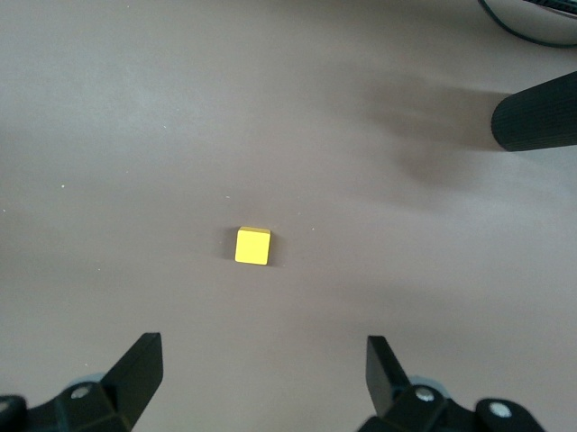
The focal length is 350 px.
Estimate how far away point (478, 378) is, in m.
0.632
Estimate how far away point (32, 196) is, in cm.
56.0
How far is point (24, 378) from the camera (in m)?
0.593
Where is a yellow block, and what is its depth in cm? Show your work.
Pixel: (253, 240)
Endpoints: (251, 262), (254, 227)
Apparent span = √((254 - 251)² + (262 - 227)²) = 35 px
Real span ≈ 5.4 cm
Distance = focal length × real span / apparent span = 350 × 5.4 / 35 = 54.0 cm
